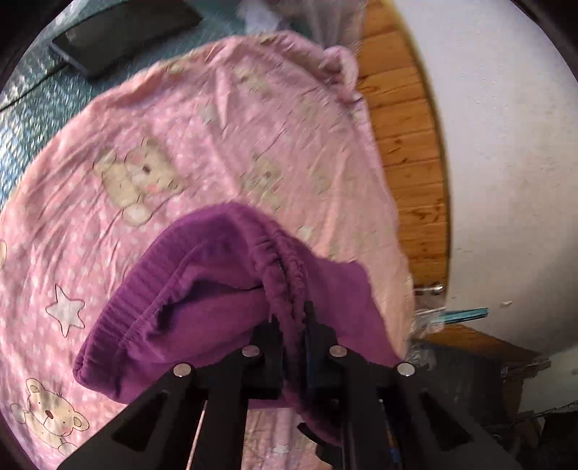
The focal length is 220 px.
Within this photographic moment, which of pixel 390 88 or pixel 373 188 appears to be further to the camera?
pixel 373 188

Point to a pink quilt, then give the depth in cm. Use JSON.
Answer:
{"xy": [202, 137], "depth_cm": 15.7}

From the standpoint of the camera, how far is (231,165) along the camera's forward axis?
18.5 centimetres

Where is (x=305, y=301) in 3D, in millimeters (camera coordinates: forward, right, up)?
(105, 7, -26)

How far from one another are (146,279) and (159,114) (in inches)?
4.84

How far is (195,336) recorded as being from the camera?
11.6cm

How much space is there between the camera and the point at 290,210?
254mm

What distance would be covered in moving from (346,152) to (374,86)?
0.647ft

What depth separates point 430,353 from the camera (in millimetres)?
1708

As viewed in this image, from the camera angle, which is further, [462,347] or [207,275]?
[462,347]

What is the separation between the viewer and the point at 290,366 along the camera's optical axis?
0.278ft

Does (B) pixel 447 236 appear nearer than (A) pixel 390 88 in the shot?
No

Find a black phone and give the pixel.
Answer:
(122, 32)

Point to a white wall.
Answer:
(506, 162)

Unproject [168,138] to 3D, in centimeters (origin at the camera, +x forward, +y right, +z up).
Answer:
(13.4, -9.2, 8.3)

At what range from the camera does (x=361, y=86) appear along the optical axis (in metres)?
0.40

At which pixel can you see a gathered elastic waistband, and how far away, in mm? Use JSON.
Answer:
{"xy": [285, 267], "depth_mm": 108}

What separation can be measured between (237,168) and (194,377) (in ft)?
0.57

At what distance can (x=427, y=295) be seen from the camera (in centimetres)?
90.1

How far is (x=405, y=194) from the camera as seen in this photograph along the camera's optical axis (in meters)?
0.62

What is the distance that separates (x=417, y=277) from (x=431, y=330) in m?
0.51
